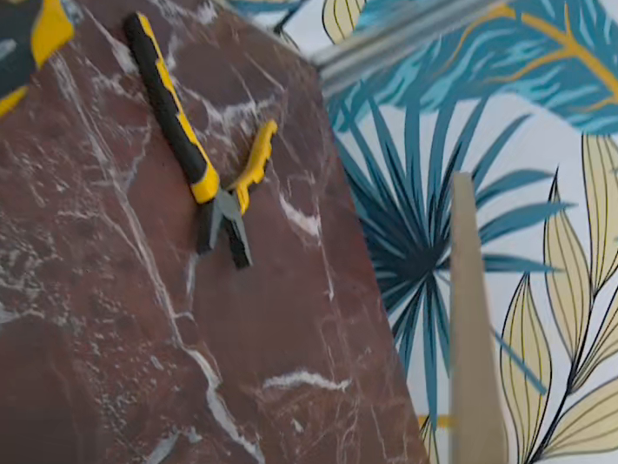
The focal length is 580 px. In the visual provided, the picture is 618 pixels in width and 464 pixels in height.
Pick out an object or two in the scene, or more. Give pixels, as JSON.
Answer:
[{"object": "yellow slotted lid", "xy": [475, 454]}]

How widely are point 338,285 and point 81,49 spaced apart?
0.286 meters

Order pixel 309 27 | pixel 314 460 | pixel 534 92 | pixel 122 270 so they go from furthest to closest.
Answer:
pixel 309 27 > pixel 534 92 > pixel 314 460 > pixel 122 270

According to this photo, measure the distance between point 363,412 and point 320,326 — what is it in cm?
9.0

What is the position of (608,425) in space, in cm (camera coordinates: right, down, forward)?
(33.8, 20.6, 59.3)

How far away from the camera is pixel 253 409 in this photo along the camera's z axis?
43.0cm

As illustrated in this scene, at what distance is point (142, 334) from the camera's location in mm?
376

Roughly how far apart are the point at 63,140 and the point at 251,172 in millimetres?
153

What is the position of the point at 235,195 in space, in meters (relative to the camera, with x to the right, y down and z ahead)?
(-0.049, -0.024, 0.475)

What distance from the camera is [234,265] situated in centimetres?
47.1

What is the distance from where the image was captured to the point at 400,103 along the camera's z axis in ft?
2.485

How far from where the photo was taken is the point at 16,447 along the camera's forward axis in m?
0.295

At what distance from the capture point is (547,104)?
2.152 ft

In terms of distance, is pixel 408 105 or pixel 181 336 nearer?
pixel 181 336

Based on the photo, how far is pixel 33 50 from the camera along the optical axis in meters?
0.363

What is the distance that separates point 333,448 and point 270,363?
94 millimetres

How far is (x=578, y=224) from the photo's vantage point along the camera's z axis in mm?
626

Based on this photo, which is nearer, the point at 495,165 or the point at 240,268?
the point at 240,268
